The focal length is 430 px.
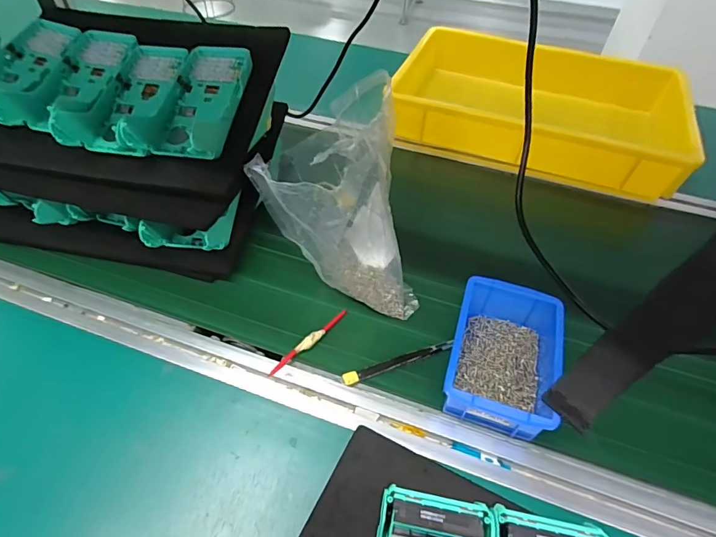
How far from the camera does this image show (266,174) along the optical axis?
1.282 feet

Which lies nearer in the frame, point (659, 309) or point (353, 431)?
point (659, 309)

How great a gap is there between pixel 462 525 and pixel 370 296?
0.814 ft

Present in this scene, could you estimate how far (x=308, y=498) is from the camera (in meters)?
0.366

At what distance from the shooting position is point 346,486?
1.177ft

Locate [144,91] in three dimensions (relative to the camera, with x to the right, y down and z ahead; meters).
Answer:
(-0.251, -0.208, 0.504)

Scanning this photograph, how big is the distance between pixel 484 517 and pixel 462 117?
53.1cm

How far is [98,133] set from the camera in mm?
477

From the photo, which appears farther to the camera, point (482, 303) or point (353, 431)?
point (482, 303)

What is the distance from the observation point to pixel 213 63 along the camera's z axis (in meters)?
0.506

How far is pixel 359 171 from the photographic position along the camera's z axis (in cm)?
47.0

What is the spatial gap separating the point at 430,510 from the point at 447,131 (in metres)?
0.535

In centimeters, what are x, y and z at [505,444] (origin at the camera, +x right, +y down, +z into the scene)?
(13.7, 16.5, 41.1)

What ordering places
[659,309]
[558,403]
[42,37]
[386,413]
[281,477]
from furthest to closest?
[42,37] → [386,413] → [281,477] → [558,403] → [659,309]

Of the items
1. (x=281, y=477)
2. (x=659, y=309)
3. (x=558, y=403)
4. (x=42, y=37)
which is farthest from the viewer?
(x=42, y=37)

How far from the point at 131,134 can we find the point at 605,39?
6.246ft

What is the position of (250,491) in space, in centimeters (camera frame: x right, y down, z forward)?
(-9.2, 19.1, 37.0)

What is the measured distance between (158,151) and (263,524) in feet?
1.229

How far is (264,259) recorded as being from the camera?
533mm

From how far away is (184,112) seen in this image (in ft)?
1.591

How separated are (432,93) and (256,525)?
712 millimetres

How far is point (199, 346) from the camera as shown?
1.533 ft
